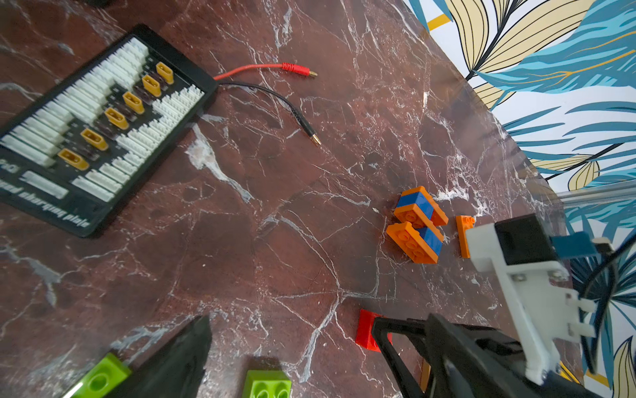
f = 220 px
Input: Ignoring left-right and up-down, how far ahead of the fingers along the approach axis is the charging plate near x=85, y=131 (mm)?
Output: 81
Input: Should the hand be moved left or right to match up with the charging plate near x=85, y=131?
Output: left
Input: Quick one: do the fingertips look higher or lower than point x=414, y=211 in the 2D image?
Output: lower
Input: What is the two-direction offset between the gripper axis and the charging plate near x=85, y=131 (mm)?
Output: 146 to the left, 60 up
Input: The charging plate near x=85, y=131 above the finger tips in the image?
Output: yes
